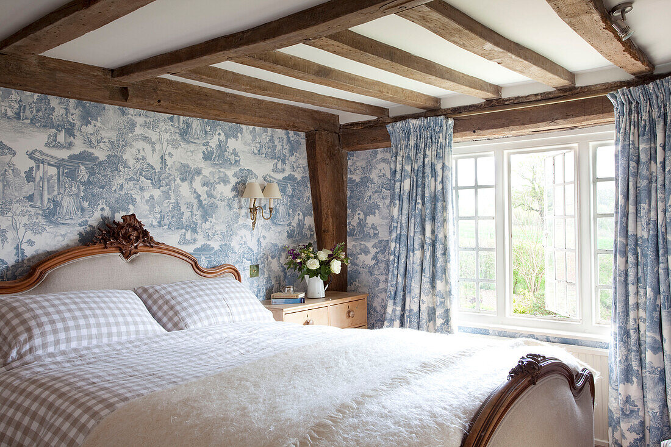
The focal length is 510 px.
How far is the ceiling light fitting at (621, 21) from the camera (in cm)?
233.0
